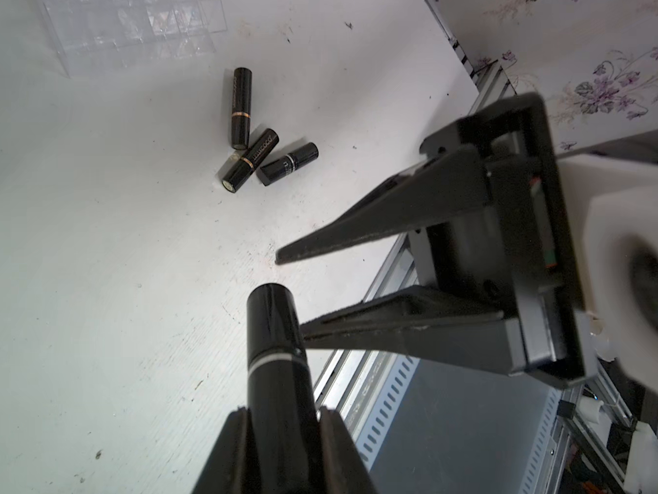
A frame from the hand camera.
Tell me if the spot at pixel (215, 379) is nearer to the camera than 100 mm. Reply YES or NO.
NO
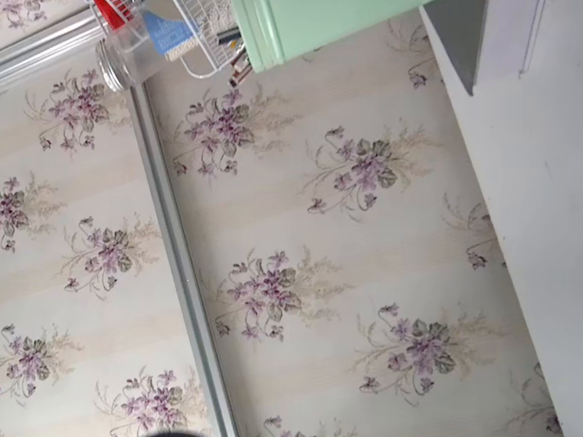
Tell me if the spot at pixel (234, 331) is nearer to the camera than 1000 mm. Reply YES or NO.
YES
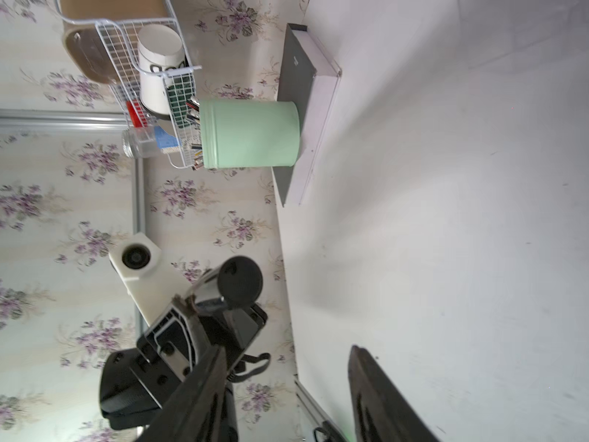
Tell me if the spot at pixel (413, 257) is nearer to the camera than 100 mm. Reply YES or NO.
NO
